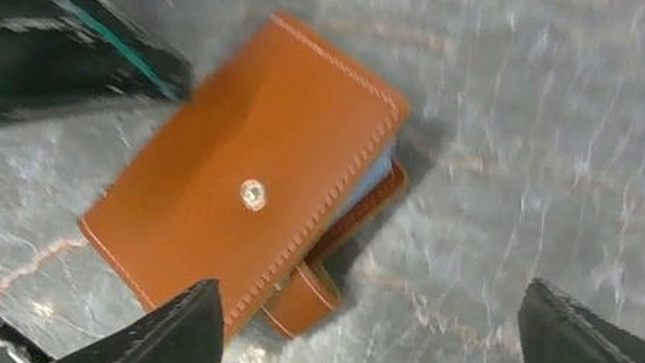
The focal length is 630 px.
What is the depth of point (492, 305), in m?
0.21
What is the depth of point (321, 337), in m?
0.22
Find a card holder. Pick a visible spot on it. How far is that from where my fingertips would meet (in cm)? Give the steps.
Where the fingertips would meet: pixel (371, 292), depth ≈ 15.0 cm
Card holder: pixel (267, 171), depth ≈ 19.9 cm
Forward = object depth − fingertip depth = 19.9 − 15.0 = 4.9 cm
Right of the fingertips ≈ -3.3 cm
Down from the fingertips ≈ -3.2 cm
Straight-line distance = √(forward² + right² + down²) = √(4.9² + (-3.3)² + (-3.2)²) = 6.7 cm
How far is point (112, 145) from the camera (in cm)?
24.3
